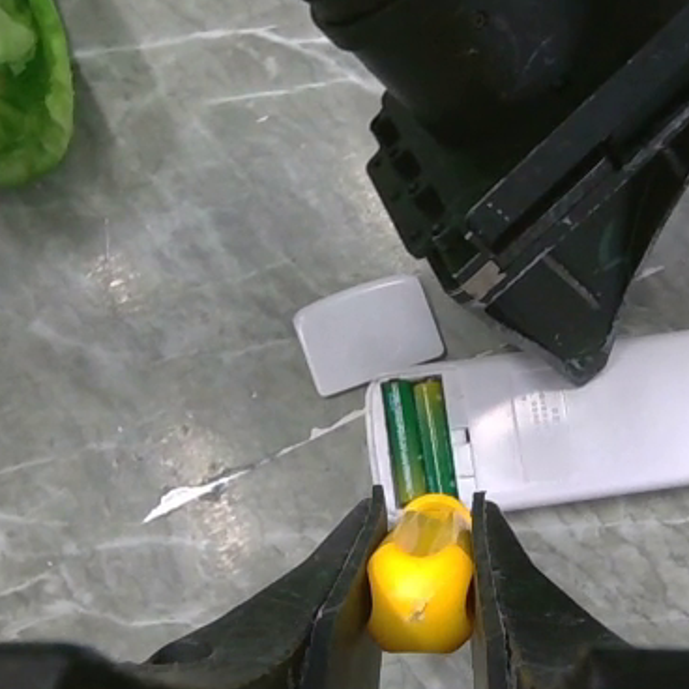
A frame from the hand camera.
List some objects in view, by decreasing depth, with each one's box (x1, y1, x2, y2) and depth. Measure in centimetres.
1. green battery: [382, 380, 427, 506]; 25.7 cm
2. green battery: [414, 378, 459, 496]; 25.7 cm

